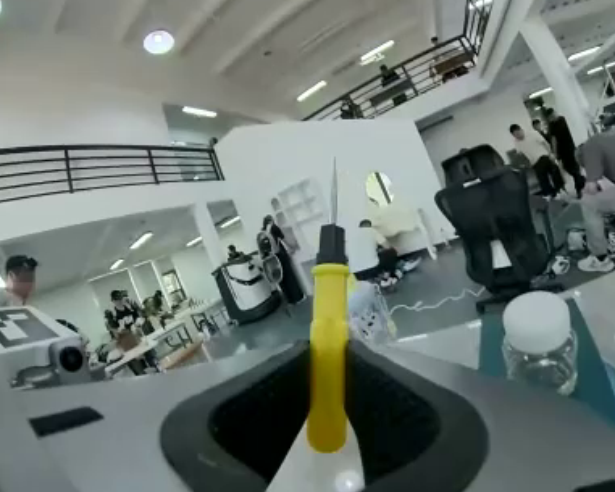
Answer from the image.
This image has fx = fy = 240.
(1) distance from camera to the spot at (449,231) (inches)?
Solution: About 144.0 in
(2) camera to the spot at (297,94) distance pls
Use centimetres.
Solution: About 738.0 cm
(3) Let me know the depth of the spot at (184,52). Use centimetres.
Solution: About 453.2 cm
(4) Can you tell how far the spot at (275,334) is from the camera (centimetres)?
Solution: About 331.8 cm
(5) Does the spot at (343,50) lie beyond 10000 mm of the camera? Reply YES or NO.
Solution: NO
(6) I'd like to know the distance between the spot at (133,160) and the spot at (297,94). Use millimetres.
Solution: About 5834 mm
